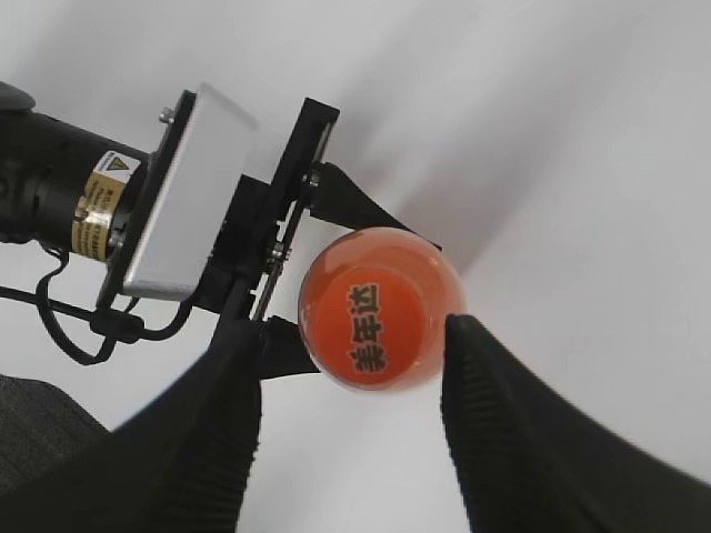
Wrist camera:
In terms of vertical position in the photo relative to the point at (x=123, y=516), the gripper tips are further up.
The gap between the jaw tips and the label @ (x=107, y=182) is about 16.4 centimetres.
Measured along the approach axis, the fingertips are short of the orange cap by 2.0 centimetres.
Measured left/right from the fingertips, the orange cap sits 0.8 centimetres right.
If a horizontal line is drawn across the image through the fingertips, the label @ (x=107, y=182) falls above it.
